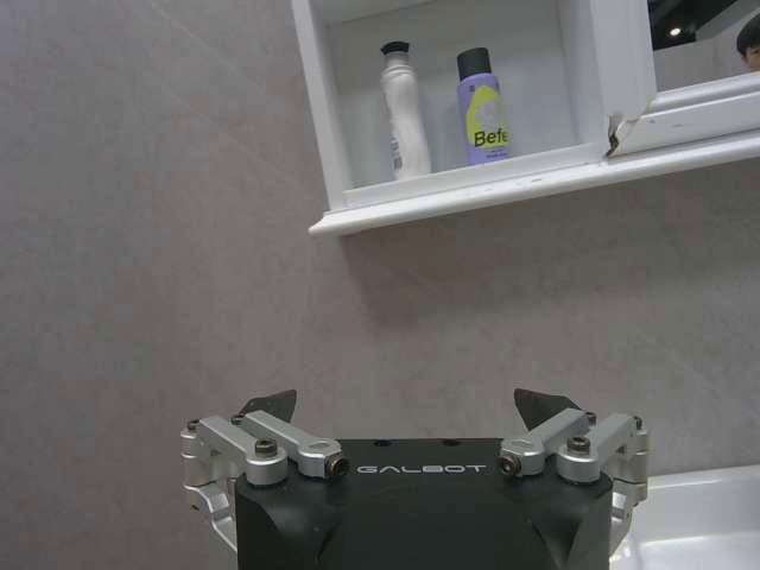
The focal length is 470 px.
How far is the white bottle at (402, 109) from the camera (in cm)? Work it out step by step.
True span ≈ 3.2 cm
Opposite edges: (389, 111), (419, 107)
Span in pixels = √((419 - 389)² + (111 - 107)²) = 30 px
Depth = focal length × true span / span in pixels = 470 × 3.2 / 30 = 50.1 cm
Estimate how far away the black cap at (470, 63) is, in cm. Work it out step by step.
True span ≈ 3.0 cm
Opposite edges: (459, 66), (488, 59)
Span in pixels = √((488 - 459)² + (66 - 59)²) = 30 px
Depth = focal length × true span / span in pixels = 470 × 3.0 / 30 = 47.0 cm
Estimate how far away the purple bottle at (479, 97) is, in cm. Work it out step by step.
True span ≈ 11.8 cm
Opposite edges: (471, 48), (491, 161)
Span in pixels = √((491 - 471)² + (161 - 48)²) = 115 px
Depth = focal length × true span / span in pixels = 470 × 11.8 / 115 = 48.2 cm
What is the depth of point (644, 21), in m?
0.42
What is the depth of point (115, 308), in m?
0.65
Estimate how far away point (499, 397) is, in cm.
60.3
